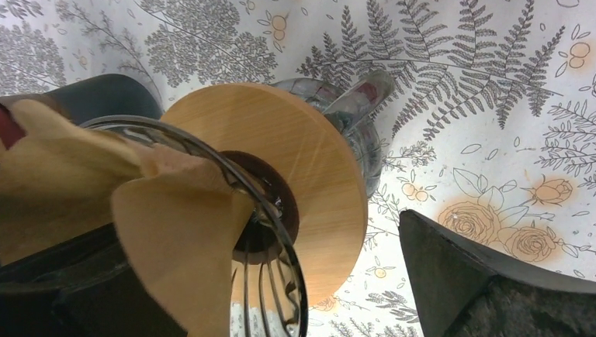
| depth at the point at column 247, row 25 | 247 millimeters |
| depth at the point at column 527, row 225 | 217 millimeters |
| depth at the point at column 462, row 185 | 224 millimeters |
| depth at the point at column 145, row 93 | 294 millimeters |
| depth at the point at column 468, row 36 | 197 millimeters |
